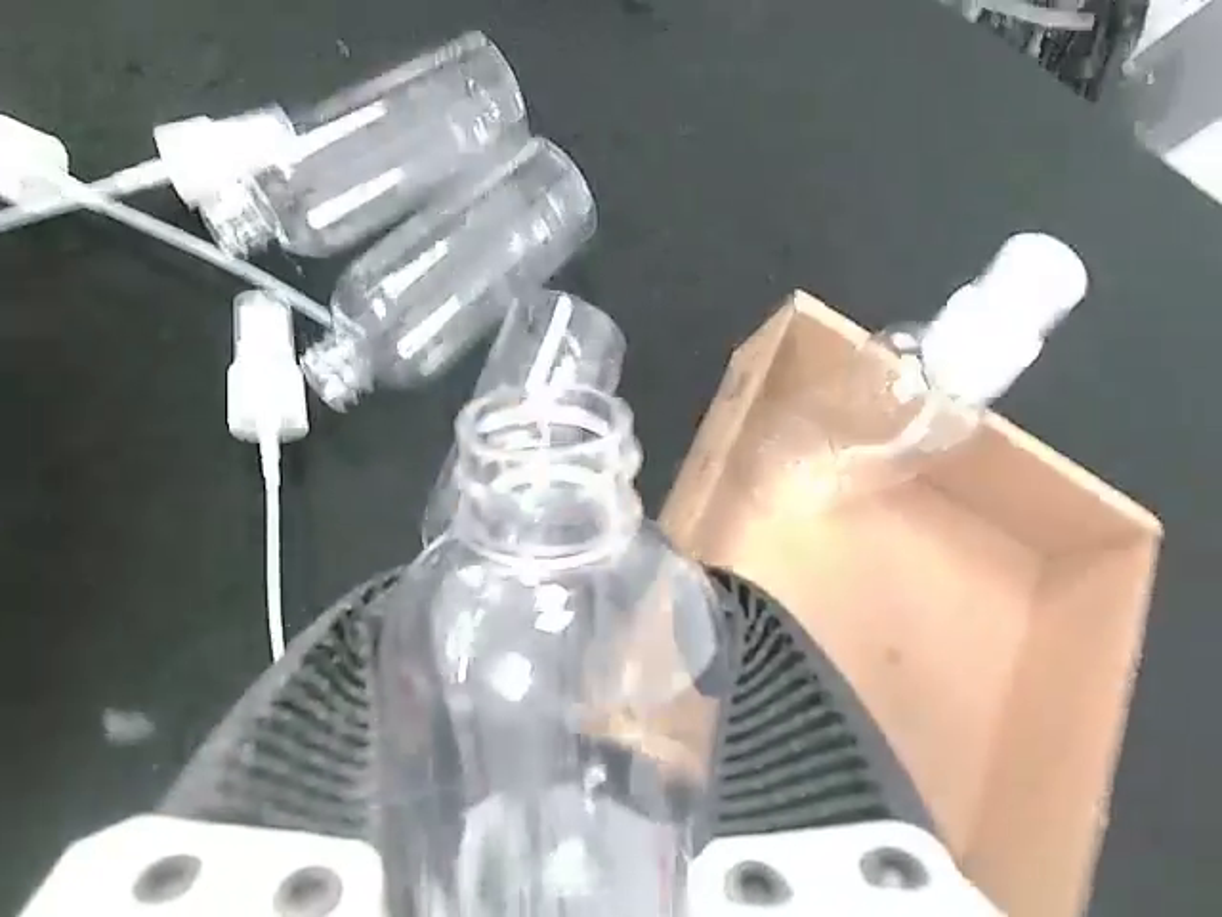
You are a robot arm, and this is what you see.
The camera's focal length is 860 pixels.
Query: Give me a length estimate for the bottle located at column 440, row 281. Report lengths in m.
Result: About 0.124 m.
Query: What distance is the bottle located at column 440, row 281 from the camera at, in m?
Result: About 0.287 m.
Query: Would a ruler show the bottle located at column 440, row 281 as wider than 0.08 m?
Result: No.
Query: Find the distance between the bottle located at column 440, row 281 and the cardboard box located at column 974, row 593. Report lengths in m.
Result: About 0.227 m.
